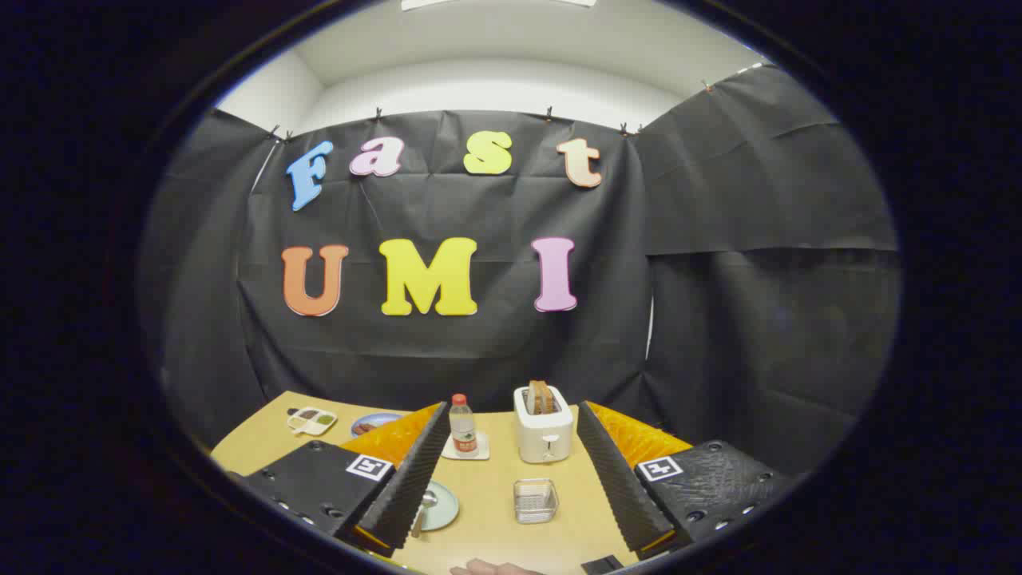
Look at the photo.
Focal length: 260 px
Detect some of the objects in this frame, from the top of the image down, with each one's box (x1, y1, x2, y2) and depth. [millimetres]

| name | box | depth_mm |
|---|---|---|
| colourful foam letter | [464, 131, 512, 174] | 930 |
| colourful foam letter | [350, 137, 404, 176] | 826 |
| colourful foam letter | [557, 138, 601, 188] | 978 |
| colourful foam letter | [379, 237, 477, 315] | 908 |
| colourful foam letter | [532, 237, 577, 312] | 967 |
| bread slice | [526, 380, 555, 414] | 588 |
| white toaster | [513, 386, 573, 463] | 481 |
| clear plastic bottle | [450, 394, 478, 457] | 507 |

